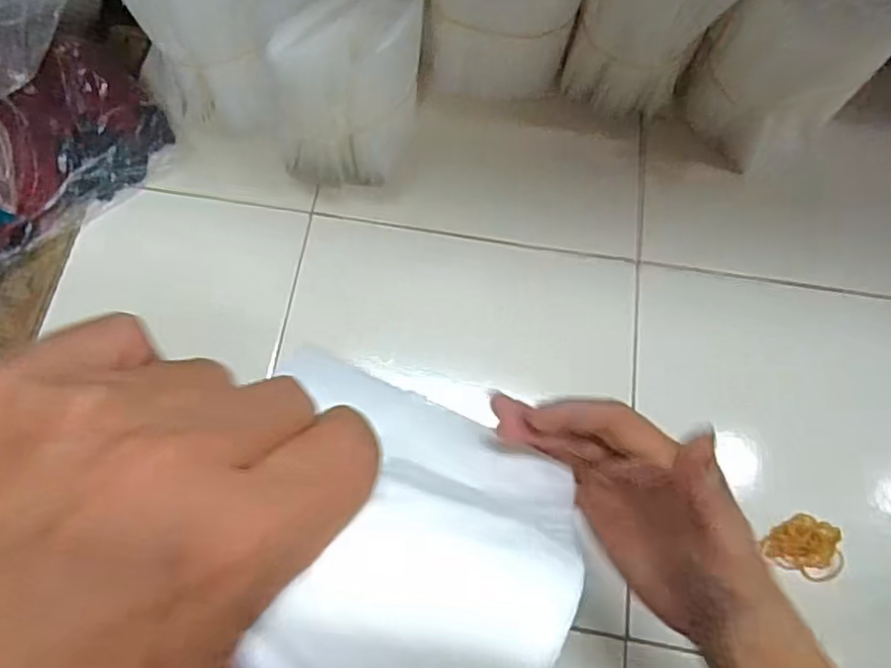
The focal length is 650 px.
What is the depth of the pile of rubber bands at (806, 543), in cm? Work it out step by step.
Edges: (759, 544), (842, 544)
True size ≈ 6.1 cm
Size in the image = 842 − 759 = 83 px
Depth = focal length × true size ÷ size in the image = 650 × 6.1 ÷ 83 = 47.8 cm
